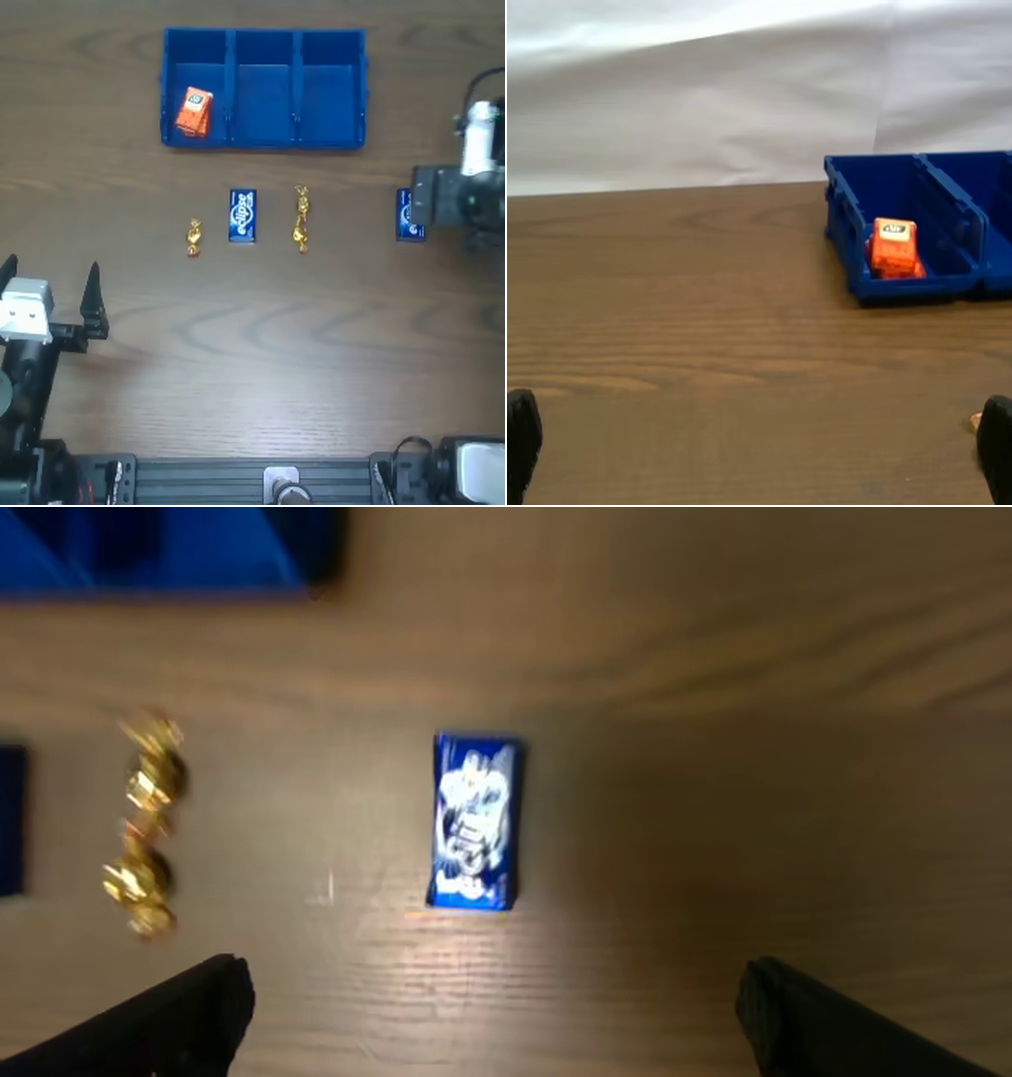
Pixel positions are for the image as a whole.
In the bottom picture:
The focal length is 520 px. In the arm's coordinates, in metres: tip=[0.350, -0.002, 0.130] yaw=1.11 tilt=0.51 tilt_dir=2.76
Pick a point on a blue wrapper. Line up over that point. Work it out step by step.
Blue wrapper: at (472, 821)
Where the gripper would land: (519, 870)
Offset right in the picture: about -0.021 m
Offset up in the picture: about 0.022 m
Picture right, in the arm's axes = (cos(yaw), sin(yaw)) = (cos(1.11), sin(1.11)) = (0.445, 0.896)
Picture up, in the arm's axes = (-sin(yaw), cos(yaw)) = (-0.896, 0.445)
Move = offset right * picture right + offset up * picture up = -0.021 * (0.445, 0.896) + 0.022 * (-0.896, 0.445) = (-0.029, -0.009) m
New position = tip + move = (0.350, -0.002) + (-0.029, -0.009) = (0.321, -0.011) m
Length of the move = sqrt((-0.029)^2 + (-0.009)^2) = 0.030 m
Lined up to begin with (within 0.02 m)? 0.030 >= 0.02, so no
